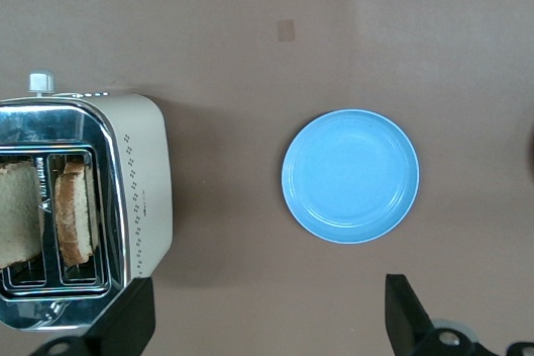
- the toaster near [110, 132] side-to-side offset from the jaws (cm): left by 18
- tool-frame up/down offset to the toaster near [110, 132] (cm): up by 4
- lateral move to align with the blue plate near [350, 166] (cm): right by 9
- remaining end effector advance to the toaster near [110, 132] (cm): 23
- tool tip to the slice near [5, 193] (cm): 35
